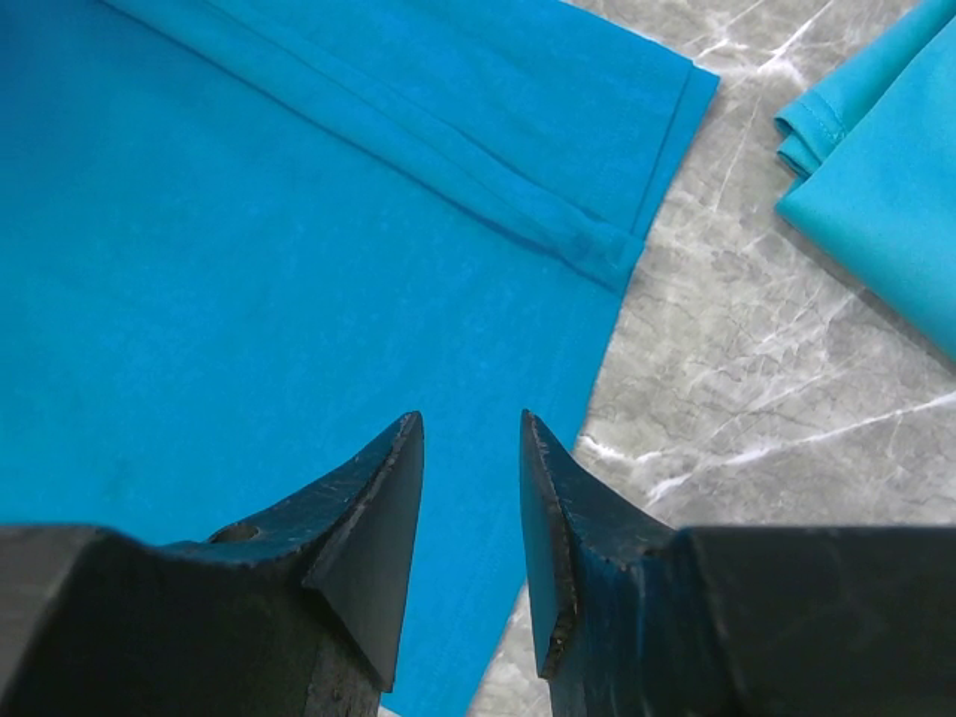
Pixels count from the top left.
do i go right to grab the cloth at <868, 145>?
1: No
2: Yes
2
How much farther forward along the approach axis is the cloth at <868, 145> than the fingertips?
1: 9.7 centimetres
2: 13.9 centimetres
3: 28.5 centimetres
4: 19.9 centimetres
2
